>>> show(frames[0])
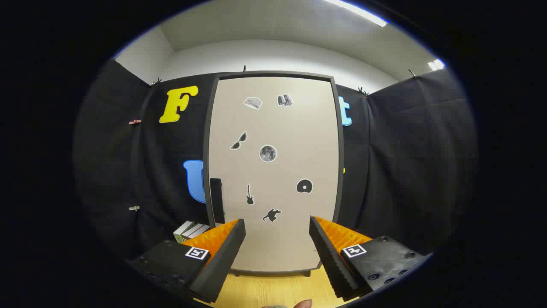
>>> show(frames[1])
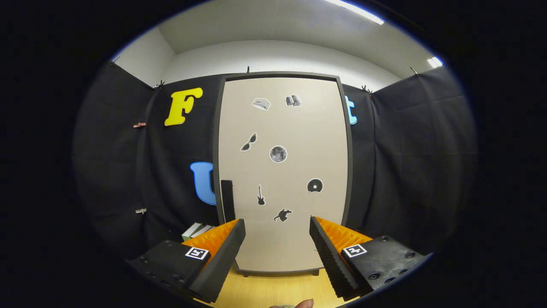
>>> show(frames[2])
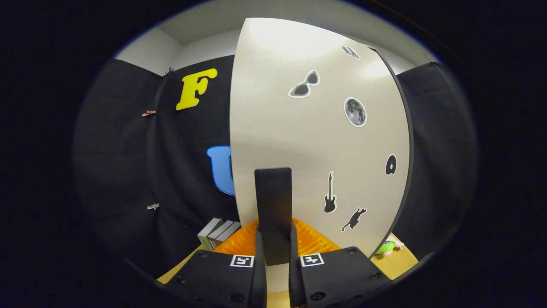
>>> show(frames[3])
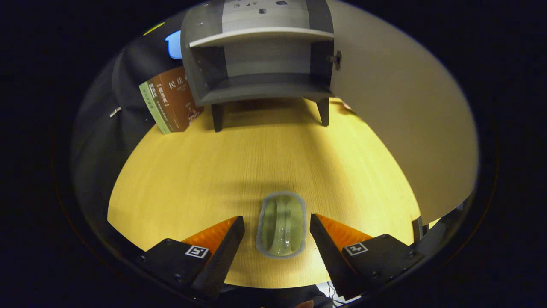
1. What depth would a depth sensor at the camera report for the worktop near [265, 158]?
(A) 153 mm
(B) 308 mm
B
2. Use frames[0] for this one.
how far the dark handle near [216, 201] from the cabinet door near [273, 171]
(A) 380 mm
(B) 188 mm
B
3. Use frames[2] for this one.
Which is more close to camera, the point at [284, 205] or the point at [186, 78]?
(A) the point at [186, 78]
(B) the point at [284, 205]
B
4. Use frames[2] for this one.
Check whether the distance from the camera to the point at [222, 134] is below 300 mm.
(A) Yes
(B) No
B
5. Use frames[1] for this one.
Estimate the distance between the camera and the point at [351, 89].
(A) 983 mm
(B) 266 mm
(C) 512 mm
A
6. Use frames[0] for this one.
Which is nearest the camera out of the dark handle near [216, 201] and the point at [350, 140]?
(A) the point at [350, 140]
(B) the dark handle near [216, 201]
B
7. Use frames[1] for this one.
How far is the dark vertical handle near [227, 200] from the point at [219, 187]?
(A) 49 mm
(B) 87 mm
A
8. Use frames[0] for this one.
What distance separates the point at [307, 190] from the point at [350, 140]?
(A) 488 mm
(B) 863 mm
B
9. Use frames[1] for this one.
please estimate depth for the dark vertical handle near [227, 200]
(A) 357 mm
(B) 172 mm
A
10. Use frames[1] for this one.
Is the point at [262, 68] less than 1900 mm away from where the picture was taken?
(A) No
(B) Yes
B
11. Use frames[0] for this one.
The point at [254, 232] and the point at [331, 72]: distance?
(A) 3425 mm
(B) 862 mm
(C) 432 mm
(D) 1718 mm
D
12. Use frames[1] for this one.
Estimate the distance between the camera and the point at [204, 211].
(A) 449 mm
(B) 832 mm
B
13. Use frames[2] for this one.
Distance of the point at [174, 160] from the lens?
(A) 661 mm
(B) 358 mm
A
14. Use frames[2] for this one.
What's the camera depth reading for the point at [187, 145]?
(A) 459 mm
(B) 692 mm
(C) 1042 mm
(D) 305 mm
B
